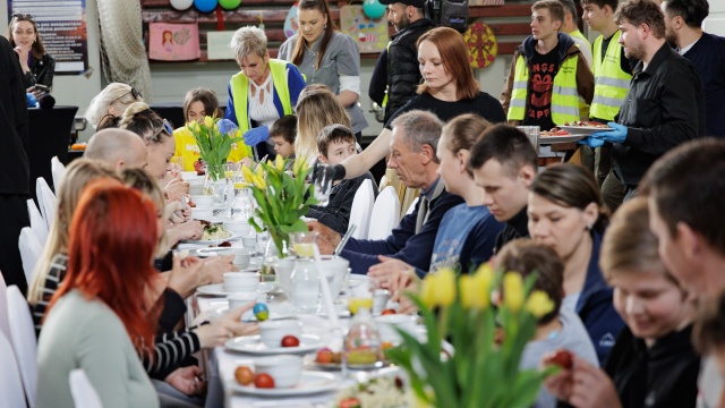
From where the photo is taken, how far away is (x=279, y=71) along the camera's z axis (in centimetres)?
704

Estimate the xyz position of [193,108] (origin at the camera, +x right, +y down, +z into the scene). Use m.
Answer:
(-1.13, -0.64, 7.37)

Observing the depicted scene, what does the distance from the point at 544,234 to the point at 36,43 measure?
26.9 ft

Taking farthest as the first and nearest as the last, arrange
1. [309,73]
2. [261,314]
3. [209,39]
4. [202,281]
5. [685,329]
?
[209,39], [309,73], [202,281], [261,314], [685,329]

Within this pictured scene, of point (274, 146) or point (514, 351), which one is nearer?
point (514, 351)

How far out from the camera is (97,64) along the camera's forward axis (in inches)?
448

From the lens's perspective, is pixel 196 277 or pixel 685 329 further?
pixel 196 277

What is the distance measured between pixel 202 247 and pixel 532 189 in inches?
75.1

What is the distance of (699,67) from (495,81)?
590 cm

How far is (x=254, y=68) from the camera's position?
6.94 metres

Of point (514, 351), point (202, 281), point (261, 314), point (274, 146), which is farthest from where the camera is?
point (274, 146)

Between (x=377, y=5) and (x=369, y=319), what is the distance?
911cm

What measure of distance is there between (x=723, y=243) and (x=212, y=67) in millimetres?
10415

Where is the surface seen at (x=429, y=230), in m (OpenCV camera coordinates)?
(0.23, 0.09, 3.77)

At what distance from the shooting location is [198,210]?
5.14 m

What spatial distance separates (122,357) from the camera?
2.33 meters

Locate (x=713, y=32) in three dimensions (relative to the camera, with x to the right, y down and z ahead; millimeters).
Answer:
(2376, -1163, 7465)

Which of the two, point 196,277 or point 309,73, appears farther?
point 309,73

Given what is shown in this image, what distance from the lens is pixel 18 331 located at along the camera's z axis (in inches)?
104

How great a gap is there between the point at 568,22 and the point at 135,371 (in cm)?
664

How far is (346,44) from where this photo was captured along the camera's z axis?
24.9 ft

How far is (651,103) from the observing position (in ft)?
17.1

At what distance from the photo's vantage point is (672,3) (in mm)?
5684
